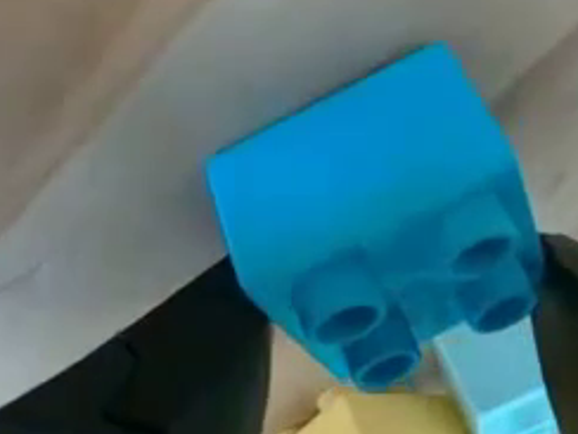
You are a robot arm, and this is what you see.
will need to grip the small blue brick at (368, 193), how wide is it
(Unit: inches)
1.3
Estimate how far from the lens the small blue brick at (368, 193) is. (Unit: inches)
3.4
